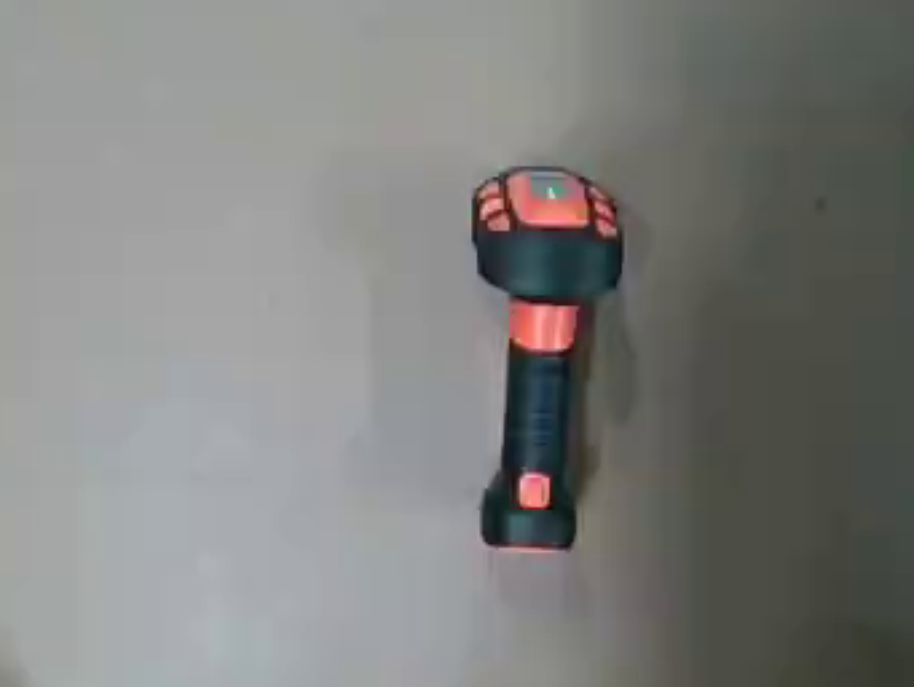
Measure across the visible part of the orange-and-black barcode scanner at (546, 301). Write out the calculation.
True size ≈ 19.1 cm
Edge pixels: (546, 167), (546, 548)
Size in pixels = 548 - 167 = 381 px
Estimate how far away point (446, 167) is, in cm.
55.8
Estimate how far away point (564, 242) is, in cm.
47.2
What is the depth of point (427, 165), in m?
0.558
